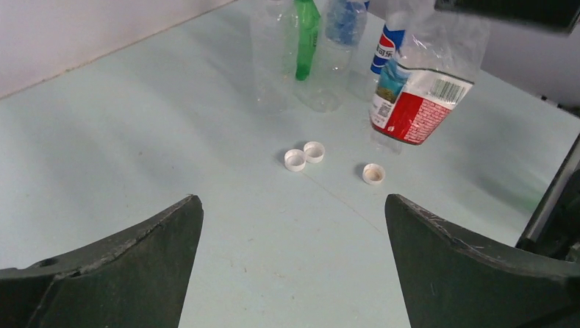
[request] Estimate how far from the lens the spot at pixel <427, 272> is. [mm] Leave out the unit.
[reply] 99
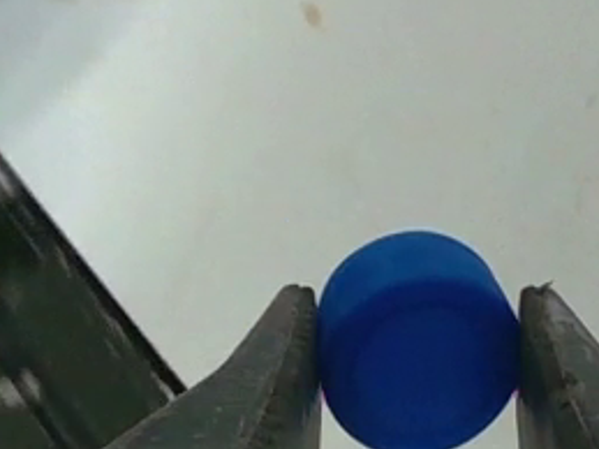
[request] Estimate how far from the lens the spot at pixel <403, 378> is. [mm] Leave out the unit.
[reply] 133
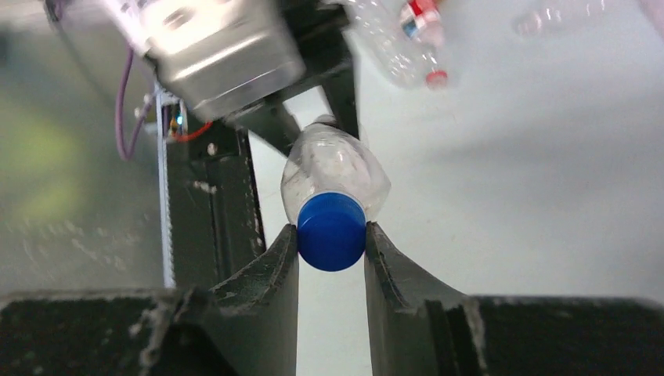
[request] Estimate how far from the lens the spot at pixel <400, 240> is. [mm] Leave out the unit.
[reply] 445
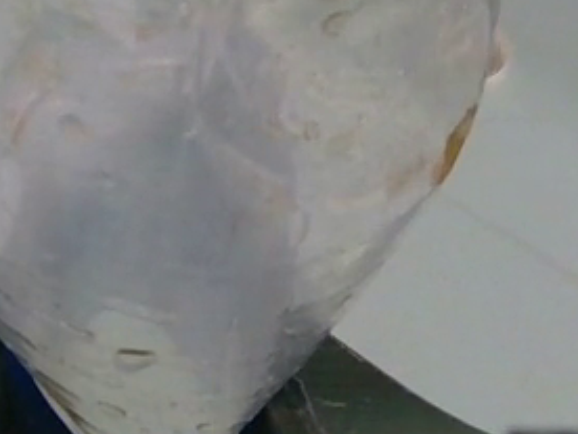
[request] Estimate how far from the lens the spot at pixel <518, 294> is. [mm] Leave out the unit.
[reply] 358
